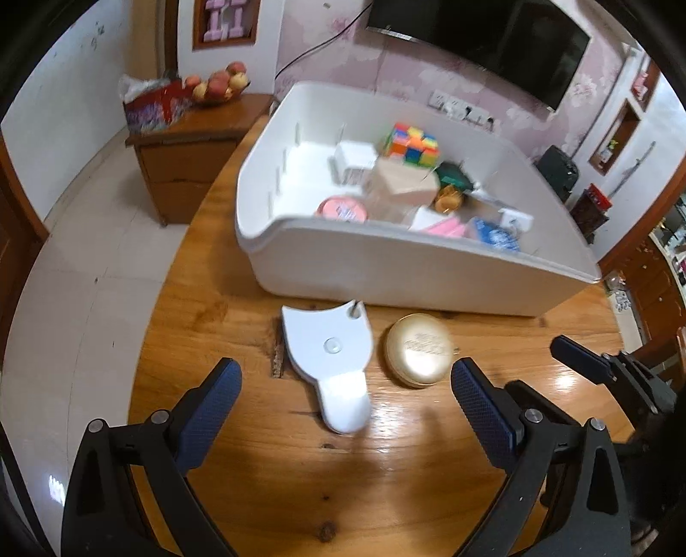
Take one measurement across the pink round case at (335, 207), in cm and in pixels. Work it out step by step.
True span ~ 4.0 cm
Opposite edges: (319, 206), (365, 210)
Span in the image = sqrt((365 - 319)**2 + (210 - 206)**2) = 46 px
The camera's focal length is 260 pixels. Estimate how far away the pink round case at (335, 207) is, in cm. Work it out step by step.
Distance = focal length * true span / span in the image = 260 * 4.0 / 46 = 22.6 cm
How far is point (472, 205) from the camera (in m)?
0.261
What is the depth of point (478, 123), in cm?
103.9
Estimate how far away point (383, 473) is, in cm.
13.4
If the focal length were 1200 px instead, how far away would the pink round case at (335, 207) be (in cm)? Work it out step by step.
Distance = focal length * true span / span in the image = 1200 * 4.0 / 46 = 104.3 cm
